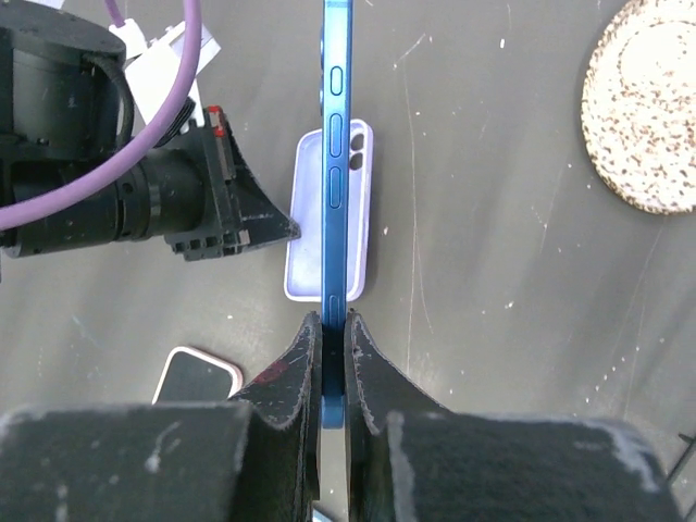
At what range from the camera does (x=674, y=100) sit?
0.304m

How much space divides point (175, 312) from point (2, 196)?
0.736ft

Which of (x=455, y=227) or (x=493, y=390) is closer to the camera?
(x=493, y=390)

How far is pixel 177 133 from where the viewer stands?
0.287m

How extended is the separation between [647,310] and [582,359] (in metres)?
0.055

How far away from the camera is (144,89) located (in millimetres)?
289

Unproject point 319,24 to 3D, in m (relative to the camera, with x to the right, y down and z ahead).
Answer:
(-0.028, -0.238, 0.418)

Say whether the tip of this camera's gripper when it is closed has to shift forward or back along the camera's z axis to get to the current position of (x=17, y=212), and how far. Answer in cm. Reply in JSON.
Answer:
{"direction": "forward", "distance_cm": 2.2}

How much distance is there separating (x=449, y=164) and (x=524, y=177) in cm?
6.0

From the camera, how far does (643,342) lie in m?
0.287

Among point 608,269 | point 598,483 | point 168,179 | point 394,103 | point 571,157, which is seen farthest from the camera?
point 394,103

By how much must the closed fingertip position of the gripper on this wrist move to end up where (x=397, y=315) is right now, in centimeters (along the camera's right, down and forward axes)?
(4.3, 2.1, 19.1)

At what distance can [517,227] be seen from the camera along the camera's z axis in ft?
1.069

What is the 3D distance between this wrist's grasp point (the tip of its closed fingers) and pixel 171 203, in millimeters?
162

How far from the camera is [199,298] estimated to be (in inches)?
15.71

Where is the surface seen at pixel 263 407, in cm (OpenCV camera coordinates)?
(-1.4, 2.4, 7.3)

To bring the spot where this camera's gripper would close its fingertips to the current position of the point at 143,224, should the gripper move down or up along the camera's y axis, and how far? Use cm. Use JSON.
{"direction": "up", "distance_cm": 4.4}

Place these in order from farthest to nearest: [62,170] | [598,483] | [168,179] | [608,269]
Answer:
1. [608,269]
2. [168,179]
3. [62,170]
4. [598,483]

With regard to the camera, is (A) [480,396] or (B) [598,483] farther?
(A) [480,396]

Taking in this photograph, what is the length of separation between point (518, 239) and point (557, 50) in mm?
161

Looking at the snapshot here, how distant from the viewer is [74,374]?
1.398ft

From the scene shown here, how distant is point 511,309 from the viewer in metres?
0.316

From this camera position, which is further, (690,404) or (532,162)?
(532,162)

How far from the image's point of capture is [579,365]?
0.296m

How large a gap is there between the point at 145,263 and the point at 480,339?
1.071 feet

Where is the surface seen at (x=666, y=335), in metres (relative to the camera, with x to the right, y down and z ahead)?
(0.214, 0.048, 0.283)

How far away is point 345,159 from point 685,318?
0.941 feet
